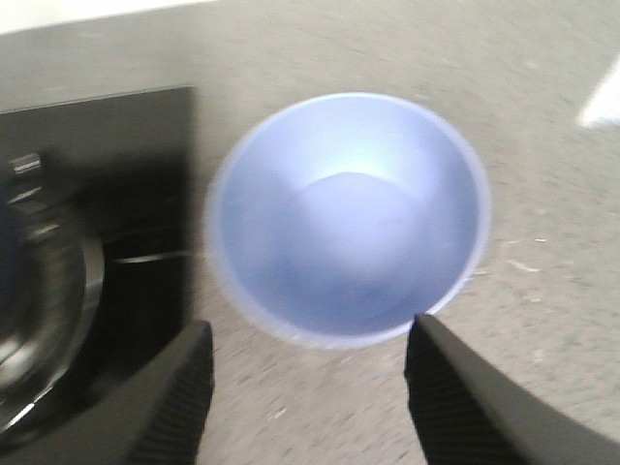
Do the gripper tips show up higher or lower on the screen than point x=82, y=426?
The gripper tips are higher in the picture.
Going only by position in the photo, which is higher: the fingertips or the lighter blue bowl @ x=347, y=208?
In the photo, the lighter blue bowl @ x=347, y=208 appears higher than the fingertips.
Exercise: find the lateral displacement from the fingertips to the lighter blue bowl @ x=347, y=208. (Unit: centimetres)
The lateral move that lines the hand up with the lighter blue bowl @ x=347, y=208 is 2.5 centimetres to the right.
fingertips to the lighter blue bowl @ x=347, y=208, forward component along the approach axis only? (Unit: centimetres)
For the fingertips to be even with the lighter blue bowl @ x=347, y=208, the arm must advance 20.8 centimetres.
